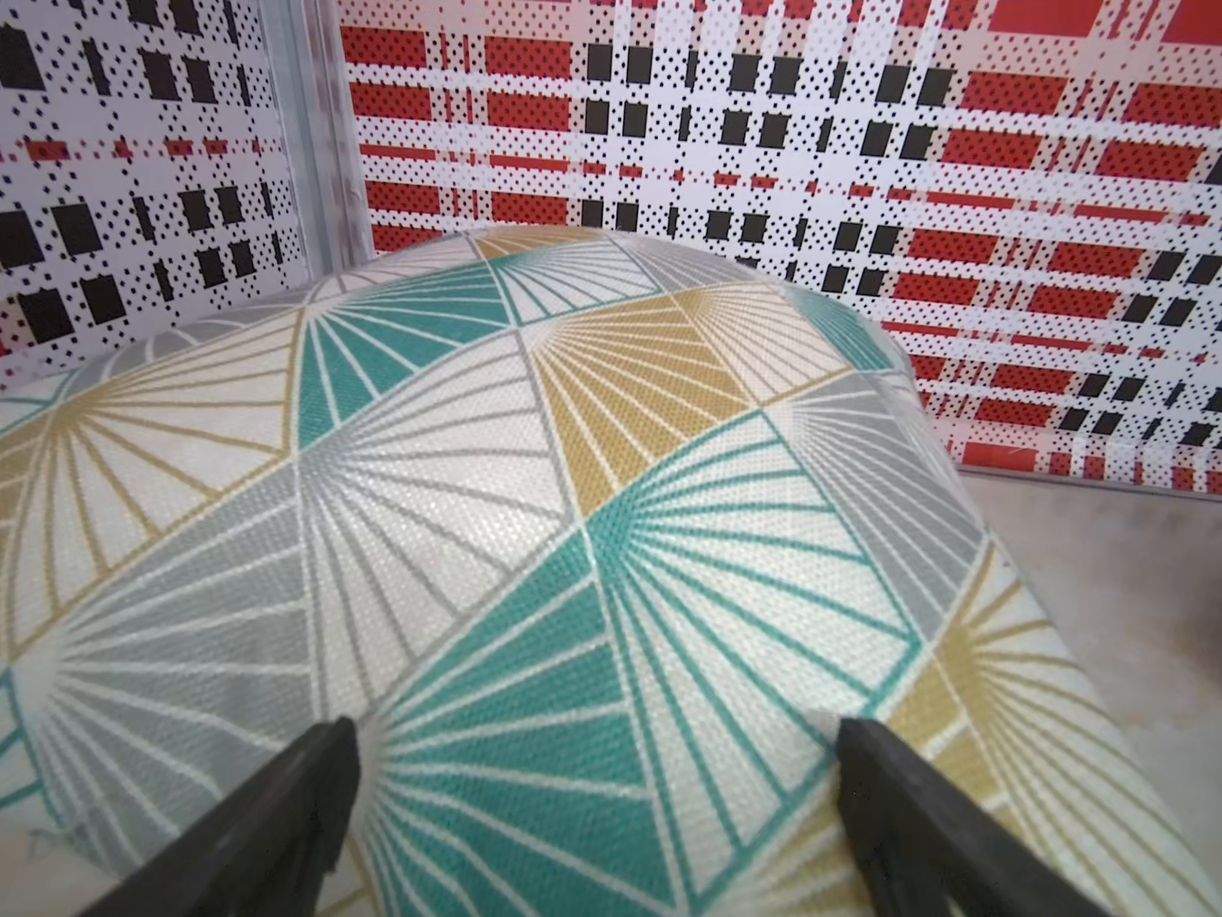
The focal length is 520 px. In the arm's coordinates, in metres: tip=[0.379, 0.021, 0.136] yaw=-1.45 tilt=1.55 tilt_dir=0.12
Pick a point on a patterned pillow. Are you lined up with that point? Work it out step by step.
Patterned pillow: at (540, 500)
Spot straight below the gripper: (588, 791)
Offset right in the picture ≈ -0.013 m
Offset up in the picture ≈ 0.048 m
Picture right, in the arm's axes = (cos(yaw), sin(yaw)) = (cos(-1.45), sin(-1.45)) = (0.121, -0.993)
Picture up, in the arm's axes = (-sin(yaw), cos(yaw)) = (0.993, 0.121)
Move = offset right · picture right + offset up · picture up = -0.013 · (0.121, -0.993) + 0.048 · (0.993, 0.121) = (0.046, 0.019) m
New position = tip + move = (0.379, 0.021) + (0.046, 0.019) = (0.425, 0.040) m
Length of the move = √(0.046² + 0.019²) = 0.050 m
Lined up (within 0.02 m)? 0.050 ≥ 0.02, so no
